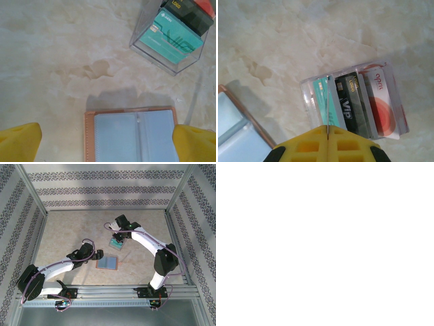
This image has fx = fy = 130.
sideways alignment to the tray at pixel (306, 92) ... left: 3.3 cm
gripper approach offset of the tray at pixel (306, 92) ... 12.7 cm
